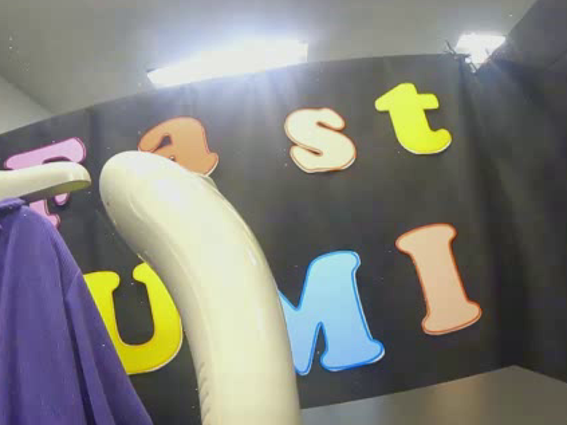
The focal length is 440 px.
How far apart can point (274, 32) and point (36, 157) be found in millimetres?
2253

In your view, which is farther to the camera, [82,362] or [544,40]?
[544,40]

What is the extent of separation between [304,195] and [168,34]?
230.5 cm

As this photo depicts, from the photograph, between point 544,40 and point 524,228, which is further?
point 524,228

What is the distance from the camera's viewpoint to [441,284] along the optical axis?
1.006 meters

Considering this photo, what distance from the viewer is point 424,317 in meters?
0.977

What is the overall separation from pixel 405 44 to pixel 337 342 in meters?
3.006

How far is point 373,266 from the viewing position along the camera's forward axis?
1.038m

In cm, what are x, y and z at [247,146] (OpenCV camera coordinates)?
(-9.7, -21.2, 121.0)

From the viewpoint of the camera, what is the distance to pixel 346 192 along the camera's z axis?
1126mm

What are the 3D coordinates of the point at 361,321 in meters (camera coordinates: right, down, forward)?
(0.184, 0.284, 0.983)

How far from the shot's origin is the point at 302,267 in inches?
41.24

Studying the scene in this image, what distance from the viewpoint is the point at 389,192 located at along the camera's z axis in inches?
44.04

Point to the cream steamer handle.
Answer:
[231, 358]

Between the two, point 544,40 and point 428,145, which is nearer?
point 544,40

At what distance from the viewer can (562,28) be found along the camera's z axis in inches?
28.93

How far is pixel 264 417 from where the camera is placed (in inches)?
4.21

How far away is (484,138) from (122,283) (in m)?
1.093
